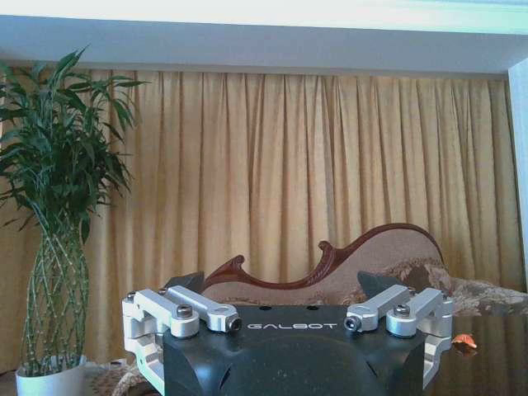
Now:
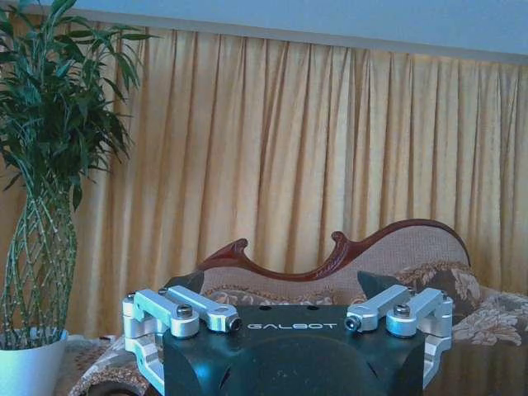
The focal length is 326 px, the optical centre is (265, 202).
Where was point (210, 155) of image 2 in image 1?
[202, 181]
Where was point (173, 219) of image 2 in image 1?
[173, 243]
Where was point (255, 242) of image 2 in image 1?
[250, 257]
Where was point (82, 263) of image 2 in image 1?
[90, 292]
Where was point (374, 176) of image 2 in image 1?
[353, 187]
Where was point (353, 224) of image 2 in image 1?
[338, 233]
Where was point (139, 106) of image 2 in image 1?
[133, 142]
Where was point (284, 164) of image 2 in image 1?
[270, 184]
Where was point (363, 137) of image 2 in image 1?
[339, 153]
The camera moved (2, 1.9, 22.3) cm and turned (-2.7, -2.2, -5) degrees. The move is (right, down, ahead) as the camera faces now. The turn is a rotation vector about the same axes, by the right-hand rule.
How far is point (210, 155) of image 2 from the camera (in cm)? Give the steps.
In image 1: (202, 181)
Lens distortion: small
With the camera's turn undone = (202, 181) rotated by (2.7, 2.2, 5) degrees = (217, 161)
Parallax in x = 217 - 210 = 7 px, too small to triangulate
Depth ≈ 239.5 cm
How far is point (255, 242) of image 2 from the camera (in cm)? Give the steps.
In image 1: (250, 257)
Lens distortion: small
With the camera's turn undone = (250, 257) rotated by (2.7, 2.2, 5) degrees = (259, 240)
Parallax in x = 259 - 255 = 4 px, too small to triangulate
Depth ≈ 237.0 cm
